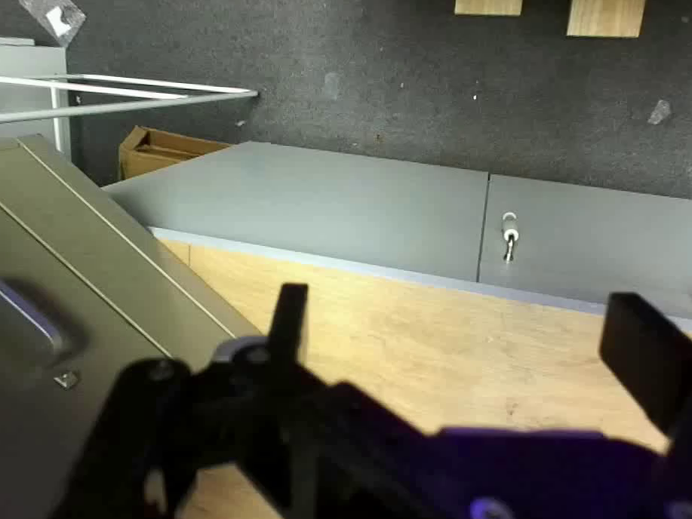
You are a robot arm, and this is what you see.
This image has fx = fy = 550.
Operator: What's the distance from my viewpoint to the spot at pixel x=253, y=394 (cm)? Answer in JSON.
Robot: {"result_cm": 11.0}
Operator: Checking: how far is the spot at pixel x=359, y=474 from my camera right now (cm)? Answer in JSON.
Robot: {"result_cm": 8.2}
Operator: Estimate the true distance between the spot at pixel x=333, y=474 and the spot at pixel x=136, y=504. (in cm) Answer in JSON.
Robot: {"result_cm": 3.0}
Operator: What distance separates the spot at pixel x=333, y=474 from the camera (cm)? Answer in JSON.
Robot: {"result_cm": 8.5}
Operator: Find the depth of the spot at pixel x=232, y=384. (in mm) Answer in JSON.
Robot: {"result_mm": 114}
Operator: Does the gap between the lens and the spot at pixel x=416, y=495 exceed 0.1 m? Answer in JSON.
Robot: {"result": false}
